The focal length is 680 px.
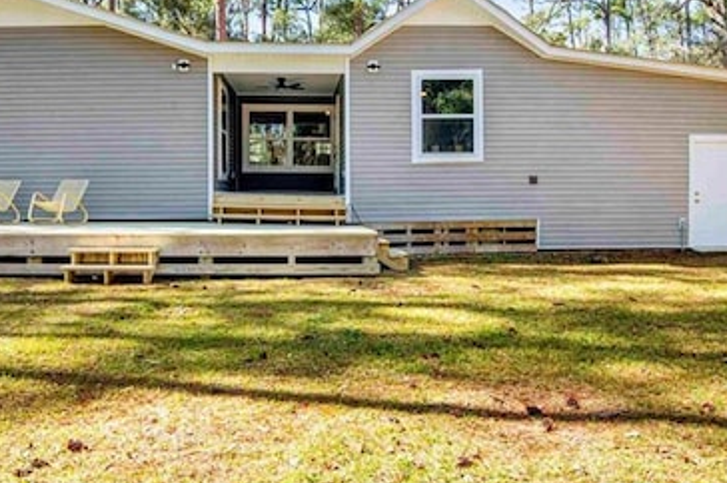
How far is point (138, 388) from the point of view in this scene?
13.2 ft

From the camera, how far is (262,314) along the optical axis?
604 cm

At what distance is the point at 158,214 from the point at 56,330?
5207 millimetres

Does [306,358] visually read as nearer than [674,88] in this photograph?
Yes

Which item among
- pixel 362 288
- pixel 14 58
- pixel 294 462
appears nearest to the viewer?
pixel 294 462

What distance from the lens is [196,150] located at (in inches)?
406

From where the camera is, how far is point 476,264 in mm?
9540

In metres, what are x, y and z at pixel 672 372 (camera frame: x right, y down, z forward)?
(1.93, 0.82, 4.59)

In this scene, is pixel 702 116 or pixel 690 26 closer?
pixel 702 116

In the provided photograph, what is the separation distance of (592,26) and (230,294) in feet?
95.4

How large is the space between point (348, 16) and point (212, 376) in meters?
21.2

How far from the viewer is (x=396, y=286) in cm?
757

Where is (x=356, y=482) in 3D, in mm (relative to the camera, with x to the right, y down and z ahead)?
(-40, 1007, 2939)

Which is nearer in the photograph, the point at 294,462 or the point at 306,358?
the point at 294,462

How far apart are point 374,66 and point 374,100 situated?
518 millimetres

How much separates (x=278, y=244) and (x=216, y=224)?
227cm

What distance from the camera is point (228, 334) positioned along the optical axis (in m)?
5.29

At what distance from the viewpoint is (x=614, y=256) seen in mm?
10600

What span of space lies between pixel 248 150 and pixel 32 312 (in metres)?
8.33

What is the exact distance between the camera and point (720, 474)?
315cm

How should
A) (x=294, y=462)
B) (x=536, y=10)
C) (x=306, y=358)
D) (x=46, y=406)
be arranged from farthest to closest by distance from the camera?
(x=536, y=10) → (x=306, y=358) → (x=46, y=406) → (x=294, y=462)

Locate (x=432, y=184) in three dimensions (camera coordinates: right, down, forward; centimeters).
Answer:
(104, -90, 1074)

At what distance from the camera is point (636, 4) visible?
31069 mm
